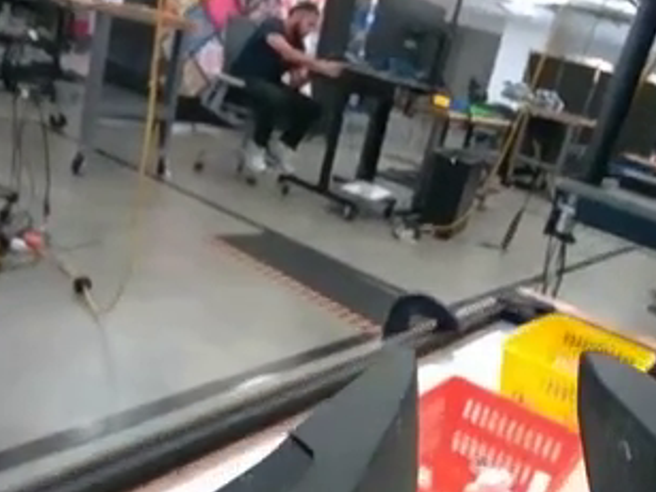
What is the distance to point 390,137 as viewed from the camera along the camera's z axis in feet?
18.525

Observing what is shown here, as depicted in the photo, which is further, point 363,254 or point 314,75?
point 314,75

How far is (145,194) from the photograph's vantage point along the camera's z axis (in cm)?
413.6

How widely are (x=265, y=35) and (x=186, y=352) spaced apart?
3.041 metres

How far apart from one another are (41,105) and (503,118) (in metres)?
3.167

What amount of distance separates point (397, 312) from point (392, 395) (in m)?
0.668

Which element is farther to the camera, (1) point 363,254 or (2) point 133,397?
(1) point 363,254

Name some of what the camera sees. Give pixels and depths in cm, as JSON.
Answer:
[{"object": "seated person", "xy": [269, 60], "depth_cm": 490.7}]

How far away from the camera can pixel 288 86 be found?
16.183 ft

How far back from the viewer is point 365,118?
5325mm

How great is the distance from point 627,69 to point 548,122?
14.309ft

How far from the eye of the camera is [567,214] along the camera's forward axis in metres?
1.151

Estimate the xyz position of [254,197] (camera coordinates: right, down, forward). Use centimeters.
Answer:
(-45.1, -31.4, 459.8)

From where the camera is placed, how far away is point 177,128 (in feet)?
18.909

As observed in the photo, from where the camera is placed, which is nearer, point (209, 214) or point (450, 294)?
point (450, 294)

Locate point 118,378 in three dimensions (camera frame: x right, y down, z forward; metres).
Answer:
(-0.627, 0.405, 2.219)

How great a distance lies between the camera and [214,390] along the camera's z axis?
2.245 meters

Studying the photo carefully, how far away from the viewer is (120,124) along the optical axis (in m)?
5.290
